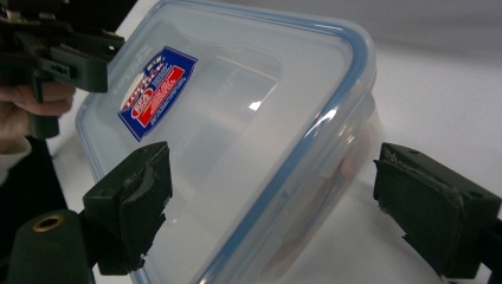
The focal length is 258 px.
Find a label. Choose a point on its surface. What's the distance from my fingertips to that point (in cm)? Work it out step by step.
Where the fingertips would meet: pixel (271, 157), depth ≈ 11.2 cm
Label: pixel (154, 90), depth ≈ 14.2 cm
Forward = object depth - fingertip depth = 14.2 - 11.2 = 3.0 cm
Right of the fingertips ≈ -6.2 cm
Down from the fingertips ≈ -3.5 cm
Total distance = sqrt(forward^2 + right^2 + down^2) = sqrt(3.0^2 + (-6.2)^2 + (-3.5)^2) = 7.7 cm
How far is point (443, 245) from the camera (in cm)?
6.5
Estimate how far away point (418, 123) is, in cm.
12.9
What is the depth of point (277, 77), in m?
0.10
